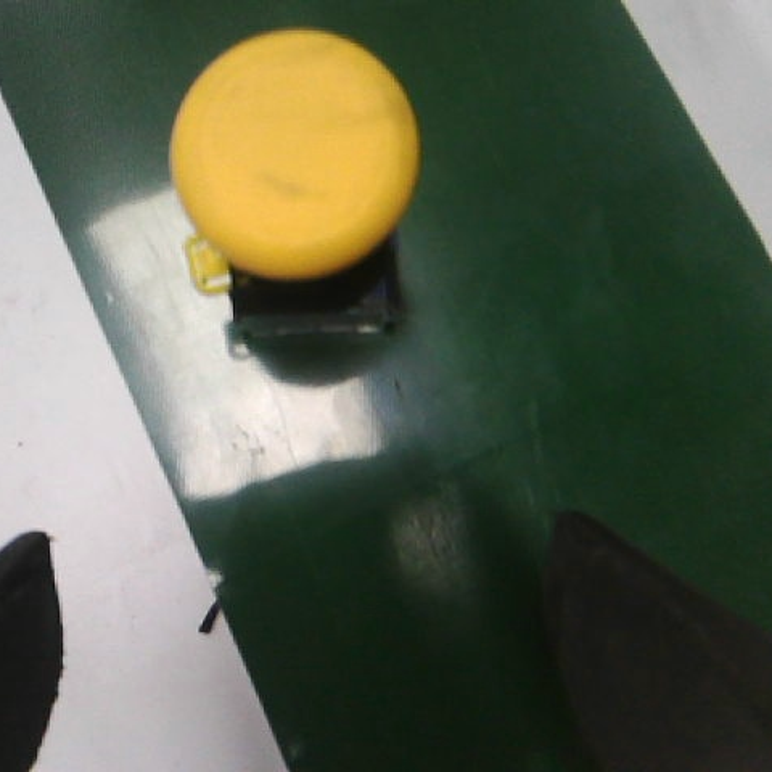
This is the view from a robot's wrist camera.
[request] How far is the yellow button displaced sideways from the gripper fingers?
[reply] Left by 0.003 metres
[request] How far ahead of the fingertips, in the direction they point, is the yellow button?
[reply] 0.020 metres
